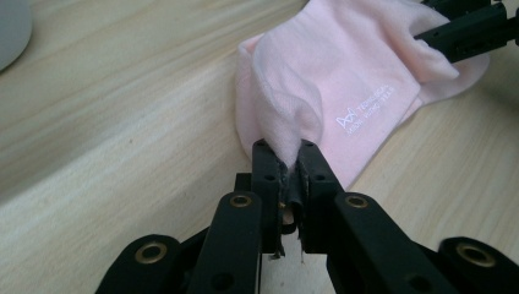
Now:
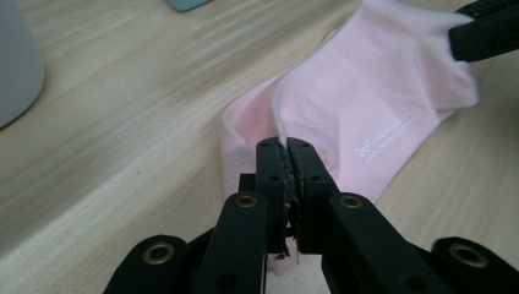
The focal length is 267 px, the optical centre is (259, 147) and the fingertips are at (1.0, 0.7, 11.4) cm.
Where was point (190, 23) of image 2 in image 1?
out of view
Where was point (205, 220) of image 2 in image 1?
[203, 197]
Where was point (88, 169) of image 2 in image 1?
[75, 134]
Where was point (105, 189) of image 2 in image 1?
[93, 157]
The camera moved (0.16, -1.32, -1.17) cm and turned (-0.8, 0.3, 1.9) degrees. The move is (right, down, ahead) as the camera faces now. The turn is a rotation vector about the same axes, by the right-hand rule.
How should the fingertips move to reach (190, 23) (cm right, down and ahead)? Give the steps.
Match in image 1: out of view, so can't triangulate
Depth: about 15.1 cm
Right of the camera = (x - centre x) * depth / focal length = (190 - 259) * 15.1 / 267 = -3.9 cm
Down from the camera = (y - centre y) * depth / focal length = (23 - 147) * 15.1 / 267 = -7.0 cm
Offset = (right, down, depth) - fingertips = (-3.9, -7.0, 15.1) - (1.0, 0.7, 11.4) = (-4.9, -7.7, 3.7) cm
Is that point where the fingertips would close? no
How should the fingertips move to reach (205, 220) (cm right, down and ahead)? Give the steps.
Match in image 1: (203, 197)
Lens distortion: small
Without the rotation = (203, 197) rotated by (0.8, -0.3, -1.9) degrees = (203, 195)
Parallax in y = 195 - 220 = -25 px
Pixels from centre = 195 - 147 = 48 px
Depth = (focal length * move down - pixels from centre * move ahead) / parallax = (267 * (-1.32) - 48 * (-1.17)) / (-25) = (-352.44 - (-56.16)) / (-25) = -296.28 / (-25) = 11.9 cm
Right of the camera = (x - centre x) * depth / focal length = (205 - 259) * 11.9 / 267 = -2.4 cm
Down from the camera = (y - centre y) * depth / focal length = (220 - 147) * 11.9 / 267 = 3.3 cm
Offset = (right, down, depth) - fingertips = (-2.4, 3.3, 11.9) - (1.0, 0.7, 11.4) = (-3.4, 2.6, 0.5) cm
Is that point where the fingertips would close? no
